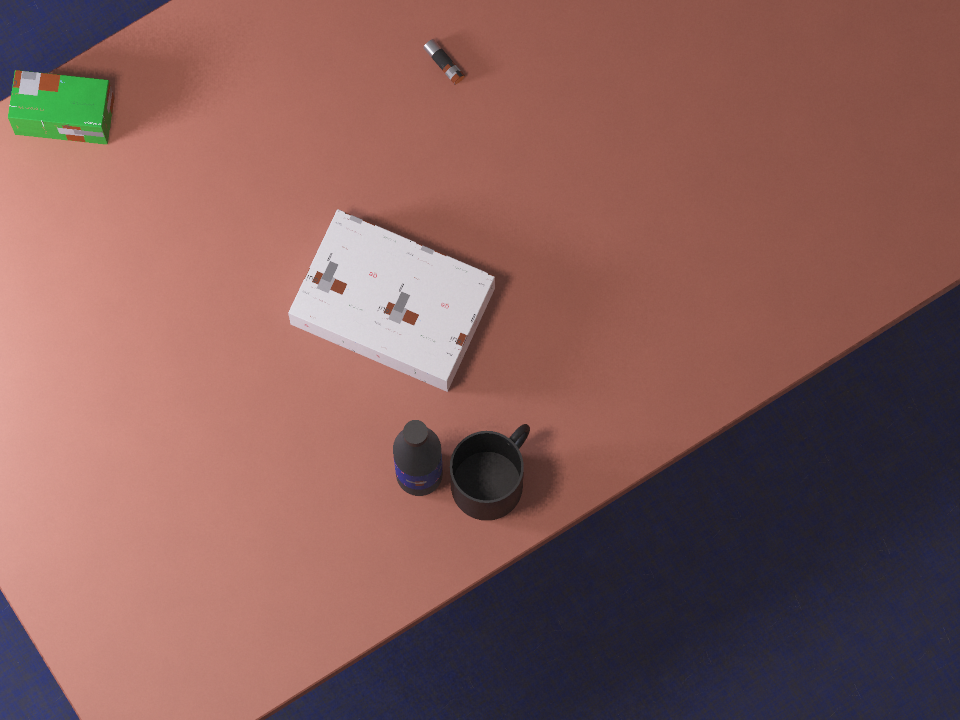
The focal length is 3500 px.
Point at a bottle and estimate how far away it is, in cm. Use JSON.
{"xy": [418, 459], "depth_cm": 430.0}
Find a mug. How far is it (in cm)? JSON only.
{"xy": [488, 473], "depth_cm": 446.1}
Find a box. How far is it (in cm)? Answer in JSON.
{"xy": [392, 300], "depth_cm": 446.2}
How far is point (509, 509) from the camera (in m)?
4.432
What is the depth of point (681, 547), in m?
5.368
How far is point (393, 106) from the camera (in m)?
4.588
